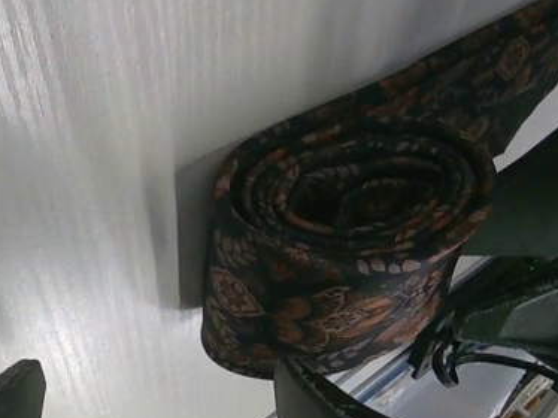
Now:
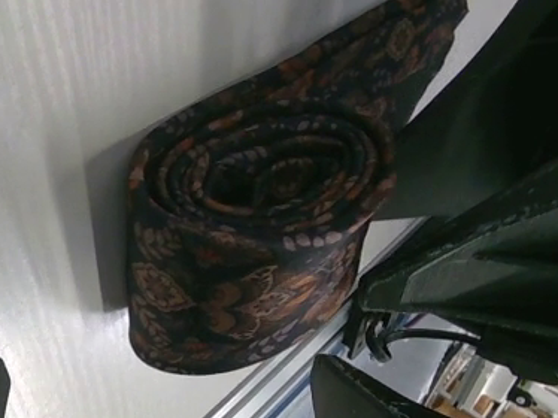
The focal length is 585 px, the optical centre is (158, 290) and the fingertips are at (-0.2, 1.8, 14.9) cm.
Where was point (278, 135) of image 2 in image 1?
[373, 153]
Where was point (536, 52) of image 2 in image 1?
out of view
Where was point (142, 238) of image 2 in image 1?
[221, 245]
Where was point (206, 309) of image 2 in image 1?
[276, 319]
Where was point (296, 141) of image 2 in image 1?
[391, 161]
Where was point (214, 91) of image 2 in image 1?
[313, 105]
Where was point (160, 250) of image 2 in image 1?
[236, 258]
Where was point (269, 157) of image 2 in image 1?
[361, 175]
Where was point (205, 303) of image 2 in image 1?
[275, 314]
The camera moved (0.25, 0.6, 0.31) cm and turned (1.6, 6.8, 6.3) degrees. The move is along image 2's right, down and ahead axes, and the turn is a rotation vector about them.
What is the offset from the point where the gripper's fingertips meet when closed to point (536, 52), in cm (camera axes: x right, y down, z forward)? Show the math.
Same point in image 1: out of view, so can't triangulate
Depth ≈ 18.8 cm
Right of the camera ≈ 12.3 cm
Down from the camera ≈ -7.7 cm
Offset = (right, down, depth) - fingertips = (12.3, -7.7, 18.8) - (-0.2, 1.8, 14.9) = (12.5, -9.5, 3.9) cm
Between the fingers? no
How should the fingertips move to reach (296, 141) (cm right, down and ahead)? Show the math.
Same point in image 1: (391, 161)
Lens distortion: small
Corrected for the turn = (391, 161) rotated by (-1.6, -6.8, -6.3) degrees = (299, 163)
Shift in y = 163 - 141 = 22 px
Pixels from centre = 163 - 290 = -127 px
Depth = (focal length × move down - pixels from centre × move ahead) / shift = (585 × 0.6 - (-127) × 0.31) / 22 = (351 - (-39.37)) / 22 = 390.37 / 22 = 17.7 cm
Right of the camera = (x - centre x) × depth / focal length = (296 - 158) × 17.7 / 585 = 4.2 cm
Down from the camera = (y - centre y) × depth / focal length = (141 - 290) × 17.7 / 585 = -4.5 cm
Offset = (right, down, depth) - fingertips = (4.2, -4.5, 17.7) - (-0.2, 1.8, 14.9) = (4.4, -6.3, 2.8) cm
Between the fingers? no
